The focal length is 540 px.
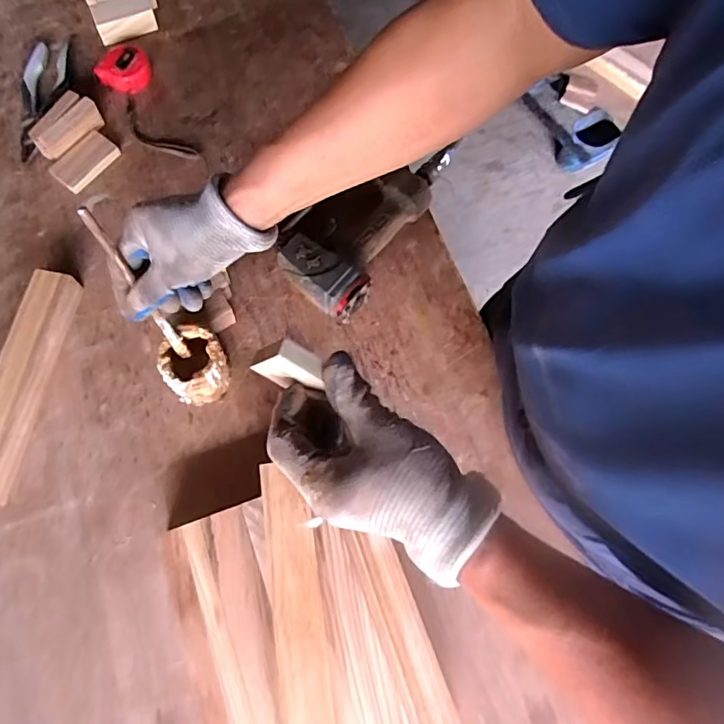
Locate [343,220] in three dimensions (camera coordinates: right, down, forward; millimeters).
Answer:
(-25, -169, 625)

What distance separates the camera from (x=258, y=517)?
0.533m

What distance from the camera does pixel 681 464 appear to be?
25.8 cm

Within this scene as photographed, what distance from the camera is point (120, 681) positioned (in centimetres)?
51.7

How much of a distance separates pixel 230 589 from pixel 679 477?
403 mm

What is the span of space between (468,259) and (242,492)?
1100mm

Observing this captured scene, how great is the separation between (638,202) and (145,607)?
1.783 ft

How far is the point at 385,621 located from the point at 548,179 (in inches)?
53.73

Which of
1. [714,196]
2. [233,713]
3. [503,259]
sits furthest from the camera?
[503,259]

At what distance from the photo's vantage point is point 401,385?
0.622m

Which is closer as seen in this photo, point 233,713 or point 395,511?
point 395,511

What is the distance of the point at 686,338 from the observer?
24.4 centimetres

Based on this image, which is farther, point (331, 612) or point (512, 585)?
point (331, 612)

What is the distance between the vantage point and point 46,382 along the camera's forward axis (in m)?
0.561

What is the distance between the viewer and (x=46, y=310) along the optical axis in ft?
1.822

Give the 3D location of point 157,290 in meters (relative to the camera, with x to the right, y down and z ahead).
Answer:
(-0.172, -0.060, 0.427)

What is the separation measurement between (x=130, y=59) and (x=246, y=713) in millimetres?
759

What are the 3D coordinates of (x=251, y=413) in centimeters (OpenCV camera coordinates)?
(-12.7, 5.6, 59.7)

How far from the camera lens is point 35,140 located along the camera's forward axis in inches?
24.24

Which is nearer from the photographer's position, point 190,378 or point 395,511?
point 395,511

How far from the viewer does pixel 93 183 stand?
2.087 ft

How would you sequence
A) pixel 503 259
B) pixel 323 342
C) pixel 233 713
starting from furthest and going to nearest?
pixel 503 259
pixel 323 342
pixel 233 713

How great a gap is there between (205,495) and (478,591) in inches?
12.90
